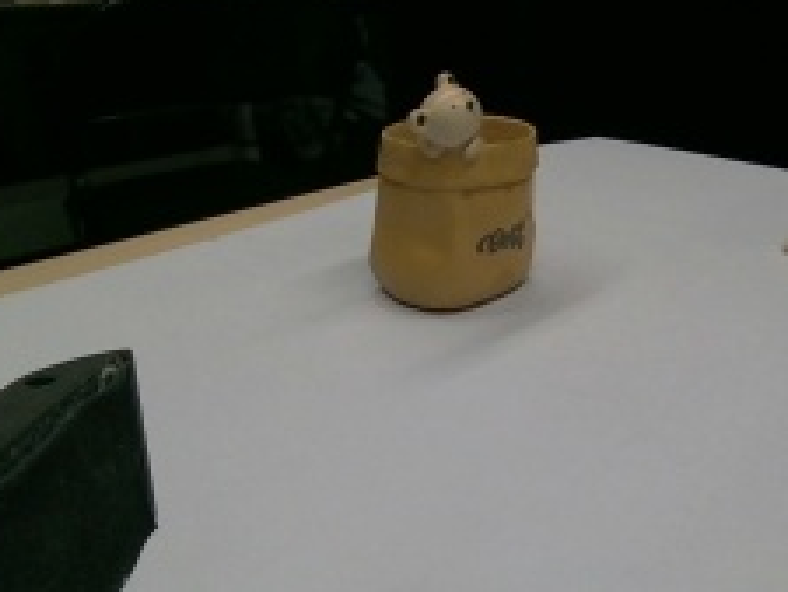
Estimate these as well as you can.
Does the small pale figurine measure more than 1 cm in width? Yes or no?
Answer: Yes
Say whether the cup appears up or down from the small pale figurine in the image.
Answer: Down
